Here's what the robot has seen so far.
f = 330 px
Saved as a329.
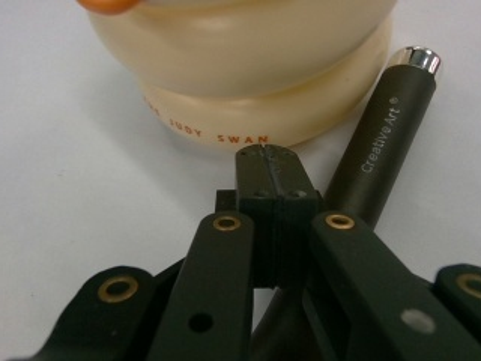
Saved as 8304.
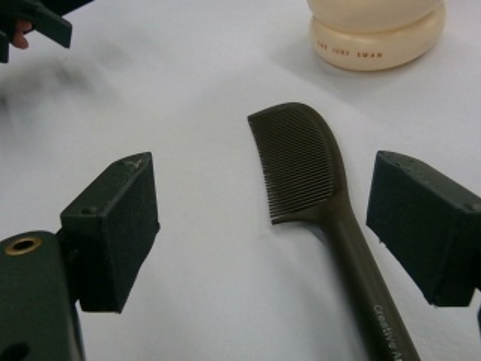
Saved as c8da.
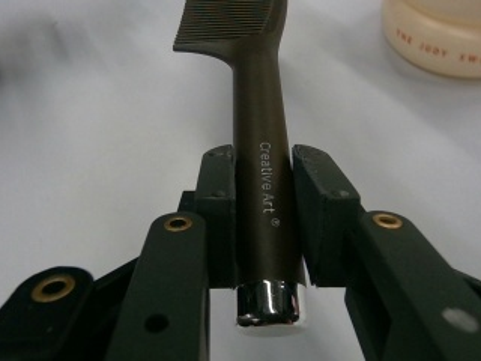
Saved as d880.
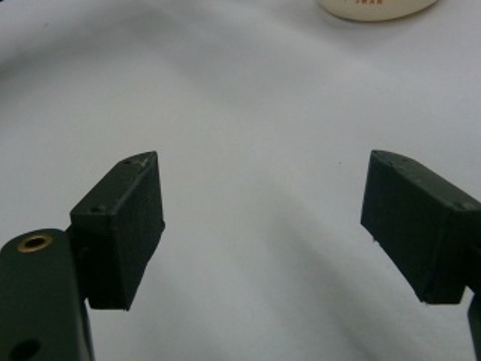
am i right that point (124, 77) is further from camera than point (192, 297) Yes.
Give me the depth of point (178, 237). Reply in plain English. Its depth is about 171 millimeters.
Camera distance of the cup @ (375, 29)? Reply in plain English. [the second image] 228 millimeters.
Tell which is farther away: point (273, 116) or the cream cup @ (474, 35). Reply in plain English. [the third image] The cream cup @ (474, 35), it's more distant.
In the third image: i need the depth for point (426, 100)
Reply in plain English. The depth is 183 millimeters.
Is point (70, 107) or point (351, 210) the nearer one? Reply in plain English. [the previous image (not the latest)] Point (351, 210) is closer to the camera.
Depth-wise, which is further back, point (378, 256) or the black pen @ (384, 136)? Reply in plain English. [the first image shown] The black pen @ (384, 136) lies farther out.
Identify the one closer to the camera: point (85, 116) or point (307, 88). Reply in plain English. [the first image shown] Point (307, 88).
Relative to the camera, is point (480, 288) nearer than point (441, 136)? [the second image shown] Yes.
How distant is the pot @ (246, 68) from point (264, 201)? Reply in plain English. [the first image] Roughly 35 millimeters in a straight line.
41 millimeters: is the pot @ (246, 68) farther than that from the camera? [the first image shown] Yes.
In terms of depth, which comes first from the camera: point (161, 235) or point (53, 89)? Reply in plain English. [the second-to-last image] Point (161, 235) is closest.
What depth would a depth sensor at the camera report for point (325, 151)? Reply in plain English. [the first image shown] Maybe 129 millimeters.
